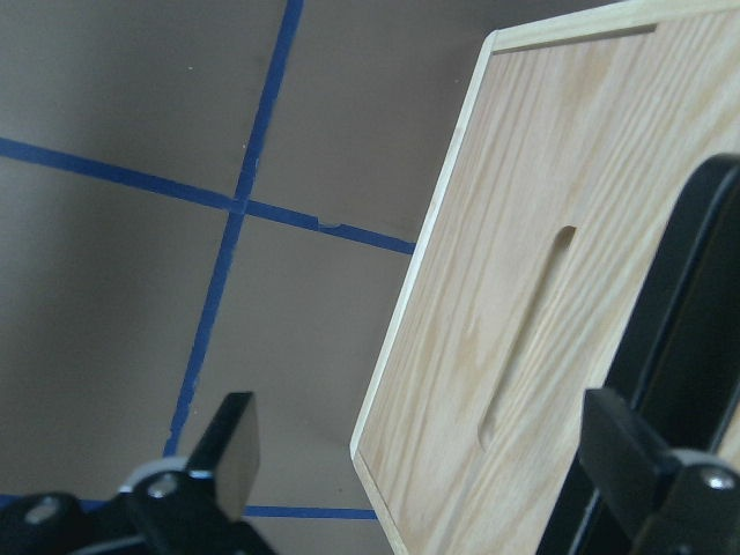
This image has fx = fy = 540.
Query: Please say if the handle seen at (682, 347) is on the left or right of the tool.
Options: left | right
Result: right
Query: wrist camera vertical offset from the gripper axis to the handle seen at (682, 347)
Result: 0.8in up
